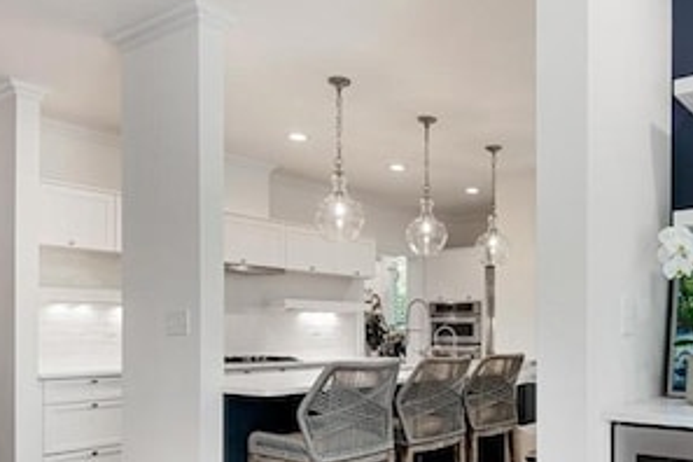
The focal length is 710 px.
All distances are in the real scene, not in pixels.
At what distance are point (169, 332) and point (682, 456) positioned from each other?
7.81 ft

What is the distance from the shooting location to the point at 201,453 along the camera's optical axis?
3.23 meters

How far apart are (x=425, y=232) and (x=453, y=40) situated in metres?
1.56

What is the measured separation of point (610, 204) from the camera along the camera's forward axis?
2082mm

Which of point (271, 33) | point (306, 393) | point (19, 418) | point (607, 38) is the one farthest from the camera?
point (19, 418)

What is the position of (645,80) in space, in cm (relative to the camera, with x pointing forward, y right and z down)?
(235, 101, -51)

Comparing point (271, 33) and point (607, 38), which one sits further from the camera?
point (271, 33)

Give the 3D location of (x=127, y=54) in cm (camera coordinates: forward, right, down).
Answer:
(390, -101, -82)

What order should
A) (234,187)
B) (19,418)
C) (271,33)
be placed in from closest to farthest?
(271,33)
(19,418)
(234,187)

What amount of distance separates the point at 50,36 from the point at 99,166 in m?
1.77

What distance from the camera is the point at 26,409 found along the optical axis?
4615 millimetres

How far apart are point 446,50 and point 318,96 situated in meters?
1.09

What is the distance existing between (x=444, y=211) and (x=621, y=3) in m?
6.06

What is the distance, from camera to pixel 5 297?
477 centimetres

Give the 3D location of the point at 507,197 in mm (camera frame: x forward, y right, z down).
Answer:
(6467, 1483, -307)

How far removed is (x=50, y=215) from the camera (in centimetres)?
501

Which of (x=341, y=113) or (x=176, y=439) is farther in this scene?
(x=341, y=113)

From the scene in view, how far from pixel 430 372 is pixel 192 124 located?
5.25 ft

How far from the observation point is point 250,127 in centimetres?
542

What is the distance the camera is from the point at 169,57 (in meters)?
3.65

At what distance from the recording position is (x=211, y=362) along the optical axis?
3315mm

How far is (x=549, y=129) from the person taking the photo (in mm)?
2106
